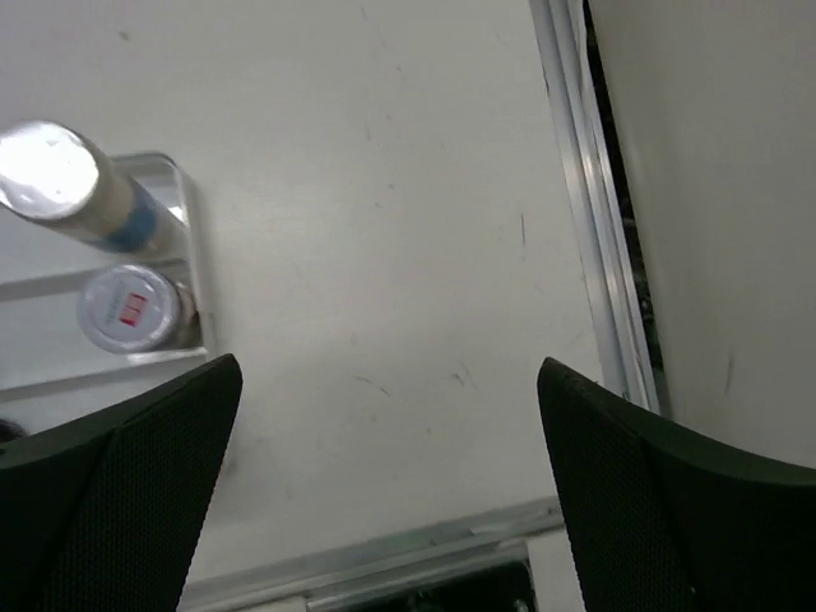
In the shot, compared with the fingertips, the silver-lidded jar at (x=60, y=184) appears higher.
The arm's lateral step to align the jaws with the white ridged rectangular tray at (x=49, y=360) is 28.7 cm left.
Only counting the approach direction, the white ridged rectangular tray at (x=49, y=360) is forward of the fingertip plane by 14.1 cm.
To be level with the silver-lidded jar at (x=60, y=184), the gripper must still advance 13.8 cm.
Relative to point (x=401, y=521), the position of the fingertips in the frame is higher.
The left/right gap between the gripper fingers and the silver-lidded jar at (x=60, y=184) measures 18.1 cm left.
